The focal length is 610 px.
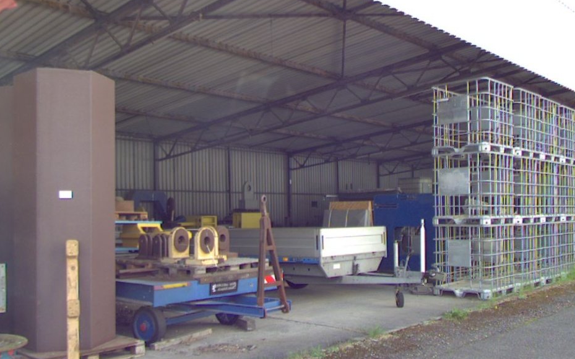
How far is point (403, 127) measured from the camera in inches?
958

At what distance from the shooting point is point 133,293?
6333mm

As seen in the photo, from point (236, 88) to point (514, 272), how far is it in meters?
8.91

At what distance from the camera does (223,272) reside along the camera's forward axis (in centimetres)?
682

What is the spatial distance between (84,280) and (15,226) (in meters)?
0.89

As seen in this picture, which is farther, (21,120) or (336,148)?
(336,148)

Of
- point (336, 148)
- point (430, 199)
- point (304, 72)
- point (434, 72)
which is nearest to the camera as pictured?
point (430, 199)

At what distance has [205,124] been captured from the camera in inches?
813

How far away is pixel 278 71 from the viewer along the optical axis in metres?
16.3

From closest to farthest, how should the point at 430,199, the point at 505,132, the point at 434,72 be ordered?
the point at 505,132, the point at 430,199, the point at 434,72

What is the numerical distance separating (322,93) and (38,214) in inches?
564

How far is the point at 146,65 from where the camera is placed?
1464 centimetres

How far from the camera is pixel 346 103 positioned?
67.9ft

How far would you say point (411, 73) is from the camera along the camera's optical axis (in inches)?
701

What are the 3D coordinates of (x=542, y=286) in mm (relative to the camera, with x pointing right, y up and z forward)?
(4545, -1846, 11140)

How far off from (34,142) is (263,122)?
55.6 ft

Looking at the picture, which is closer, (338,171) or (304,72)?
(304,72)

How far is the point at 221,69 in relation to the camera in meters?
15.6

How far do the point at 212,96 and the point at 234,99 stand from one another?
842mm

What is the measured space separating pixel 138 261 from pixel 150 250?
1.25 ft

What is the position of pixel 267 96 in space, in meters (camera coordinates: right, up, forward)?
(-0.62, 2.41, 18.74)

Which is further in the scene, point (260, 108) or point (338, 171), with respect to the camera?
point (338, 171)

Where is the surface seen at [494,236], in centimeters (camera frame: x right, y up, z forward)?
(365, -96, 1103)
